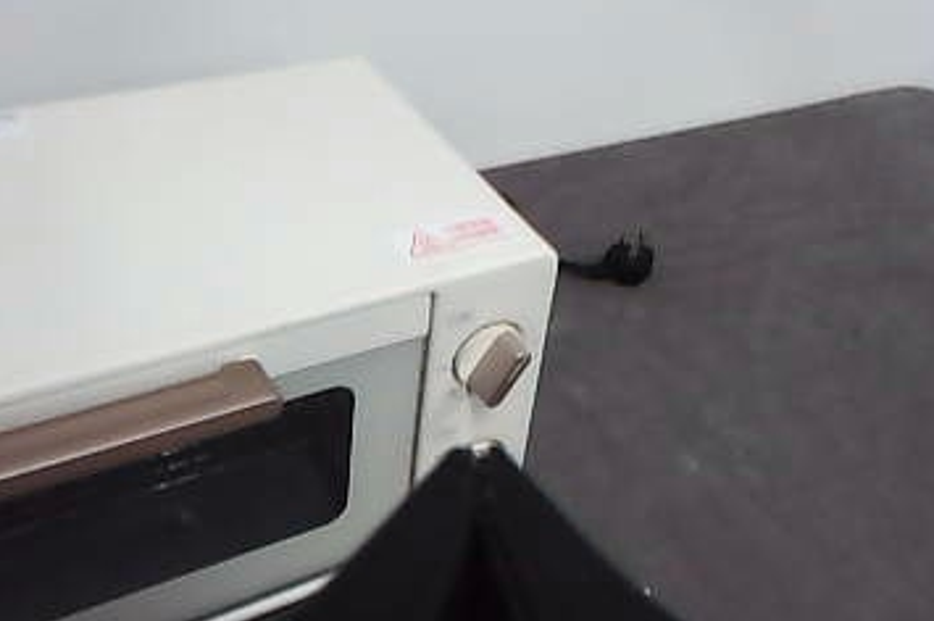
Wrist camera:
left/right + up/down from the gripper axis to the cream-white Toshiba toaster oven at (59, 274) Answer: Left: 16.9 centimetres; down: 10.9 centimetres
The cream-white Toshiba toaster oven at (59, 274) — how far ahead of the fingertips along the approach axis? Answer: 34.4 centimetres
